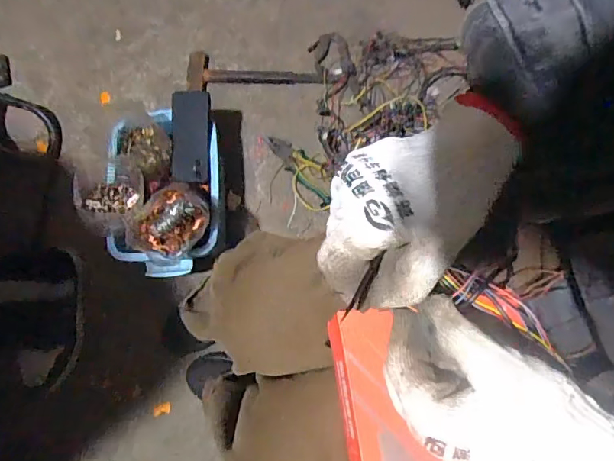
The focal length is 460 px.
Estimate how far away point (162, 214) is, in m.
0.691
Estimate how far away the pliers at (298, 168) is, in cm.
96.1
